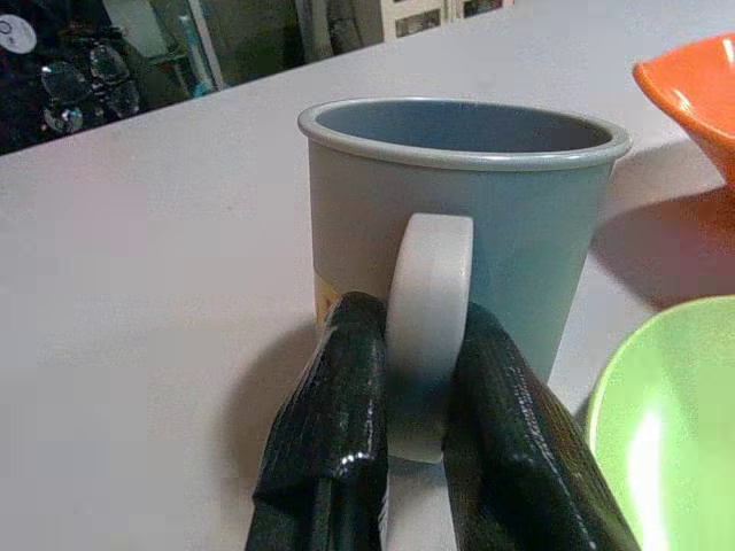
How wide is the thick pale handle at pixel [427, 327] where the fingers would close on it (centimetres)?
about 1.2 cm

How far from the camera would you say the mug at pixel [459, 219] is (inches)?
about 3.5 in

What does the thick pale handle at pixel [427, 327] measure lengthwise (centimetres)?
about 4.6 cm

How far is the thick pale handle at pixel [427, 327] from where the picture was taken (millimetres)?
about 71 mm

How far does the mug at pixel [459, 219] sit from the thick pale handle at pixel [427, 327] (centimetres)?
about 2.8 cm

